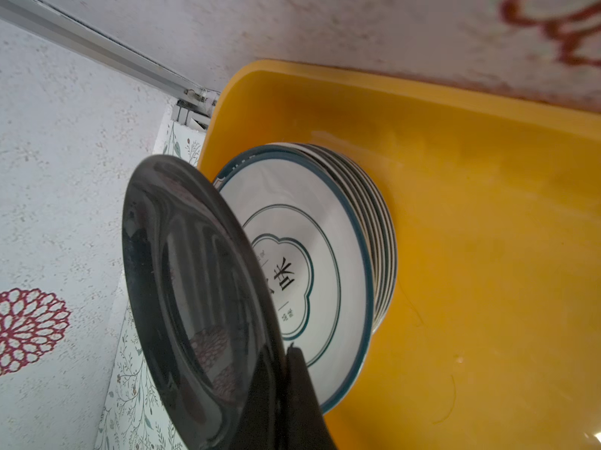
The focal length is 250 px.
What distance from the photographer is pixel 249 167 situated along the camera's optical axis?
0.665ft

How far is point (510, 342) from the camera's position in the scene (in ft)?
0.533

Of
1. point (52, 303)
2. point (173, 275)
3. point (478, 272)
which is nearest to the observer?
point (173, 275)

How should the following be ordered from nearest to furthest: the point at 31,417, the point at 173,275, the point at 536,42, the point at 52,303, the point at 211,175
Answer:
1. the point at 536,42
2. the point at 173,275
3. the point at 211,175
4. the point at 52,303
5. the point at 31,417

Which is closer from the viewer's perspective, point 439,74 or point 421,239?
point 439,74

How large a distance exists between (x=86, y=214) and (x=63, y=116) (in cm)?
15.5

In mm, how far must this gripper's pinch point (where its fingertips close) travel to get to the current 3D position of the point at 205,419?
81

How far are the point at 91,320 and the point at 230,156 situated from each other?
0.511 metres

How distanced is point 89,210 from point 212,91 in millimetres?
294

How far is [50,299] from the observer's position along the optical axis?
16.75 inches

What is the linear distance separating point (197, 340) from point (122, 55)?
40.4 centimetres

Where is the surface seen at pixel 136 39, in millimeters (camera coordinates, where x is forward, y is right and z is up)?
(281, -197, 208)

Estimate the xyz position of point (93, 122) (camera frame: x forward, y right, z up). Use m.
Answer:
(0.372, -0.330, 0.153)

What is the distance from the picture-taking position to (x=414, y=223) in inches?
7.49

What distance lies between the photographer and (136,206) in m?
0.143

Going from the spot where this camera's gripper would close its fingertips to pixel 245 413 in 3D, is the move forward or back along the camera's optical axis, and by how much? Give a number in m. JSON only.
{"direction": "back", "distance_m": 0.031}

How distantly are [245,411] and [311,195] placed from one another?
0.126 meters

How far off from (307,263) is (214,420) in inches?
3.90

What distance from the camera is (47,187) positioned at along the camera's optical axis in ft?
1.189

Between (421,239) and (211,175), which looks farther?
(211,175)

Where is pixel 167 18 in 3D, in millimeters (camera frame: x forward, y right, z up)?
(184, -103, 150)

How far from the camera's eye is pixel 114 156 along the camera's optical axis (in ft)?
1.355

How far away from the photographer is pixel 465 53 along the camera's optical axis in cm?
10.2

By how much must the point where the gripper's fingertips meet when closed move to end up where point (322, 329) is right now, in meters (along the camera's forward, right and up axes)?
(0.075, 0.022, -0.016)

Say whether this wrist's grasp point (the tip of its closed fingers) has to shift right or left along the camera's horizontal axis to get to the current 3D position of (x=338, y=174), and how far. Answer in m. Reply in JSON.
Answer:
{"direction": "right", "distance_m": 0.032}

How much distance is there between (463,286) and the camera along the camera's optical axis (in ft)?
0.573

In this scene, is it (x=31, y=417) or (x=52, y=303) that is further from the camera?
(x=31, y=417)
